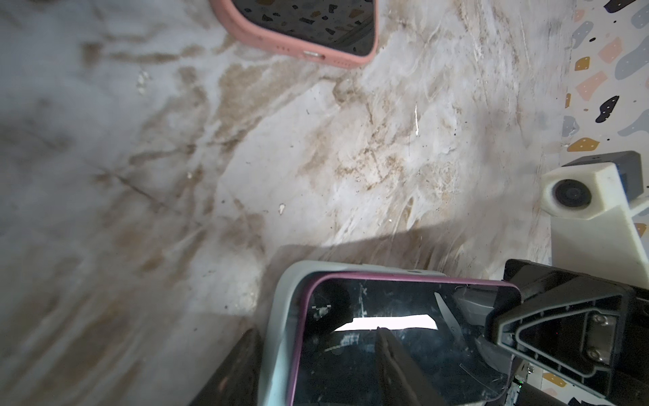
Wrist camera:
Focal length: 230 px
How far from the point at (57, 215) is the screen near (334, 369)? Use centimetres.
Answer:
10.9
Who's farther from the camera here, the point at (425, 39) or the screen near (334, 369)?
Answer:
point at (425, 39)
If I'm looking through this camera, how far away is the point at (259, 217)? Use centimetres.
Answer:
9.4
Checking: how far is the point at (470, 143) from my camera right now? Use centimetres.
Answer:
20.2
The point at (259, 217) and the point at (333, 59): distance? Use centimetres.
Answer:
7.1
From the viewpoint of this shot, is the point at (57, 215) under 4.7 centimeters away?
Answer:
No
Distance, the point at (425, 39) to the point at (156, 82)? Use centimetres.
Answer:
15.9
Report the depth value at the point at (321, 204). Use centimetres.
Answer:
11.2
